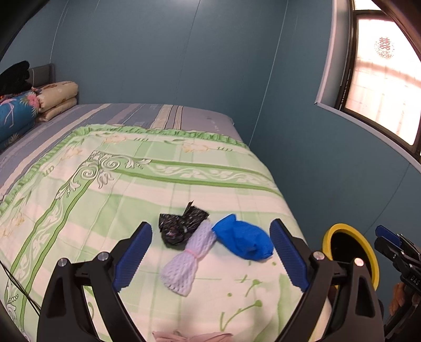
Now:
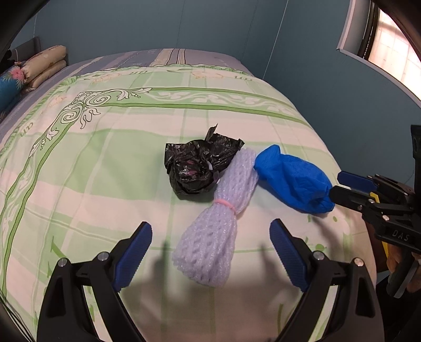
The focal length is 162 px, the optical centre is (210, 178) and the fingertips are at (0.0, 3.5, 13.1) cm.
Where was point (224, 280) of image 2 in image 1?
[187, 292]
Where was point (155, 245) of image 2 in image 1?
[150, 270]
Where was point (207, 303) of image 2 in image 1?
[177, 304]
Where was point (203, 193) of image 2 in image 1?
[180, 245]
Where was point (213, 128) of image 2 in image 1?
[191, 203]
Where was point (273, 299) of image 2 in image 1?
[218, 308]
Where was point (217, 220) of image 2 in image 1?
[183, 259]
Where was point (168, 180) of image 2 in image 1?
[160, 236]
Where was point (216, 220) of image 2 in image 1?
[183, 259]
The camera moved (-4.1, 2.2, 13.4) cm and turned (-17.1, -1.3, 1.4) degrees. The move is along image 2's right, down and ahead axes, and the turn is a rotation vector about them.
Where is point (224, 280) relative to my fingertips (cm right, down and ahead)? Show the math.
Same point in image 1: (187, 292)
Lens distortion: too large to triangulate
Depth by eye ~ 12.7 cm
Right of the camera ~ 1.4 cm
Down from the camera ~ 9.4 cm
From the fingertips = (right, down, depth) - fingertips = (1.4, 9.4, 12.7) - (0.0, 3.5, 13.1) = (1.4, 5.9, -0.4) cm
Would closing now pinch that exact spot? no
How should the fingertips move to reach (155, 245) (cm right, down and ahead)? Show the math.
Same point in image 1: (150, 270)
Lens distortion: too large to triangulate
Depth by eye ~ 14.3 cm
Right of the camera ~ -5.4 cm
Down from the camera ~ 6.6 cm
From the fingertips = (right, down, depth) - fingertips = (-5.4, 6.6, 14.3) - (0.0, 3.5, 13.1) = (-5.4, 3.1, 1.2) cm
Would closing now pinch that exact spot? no
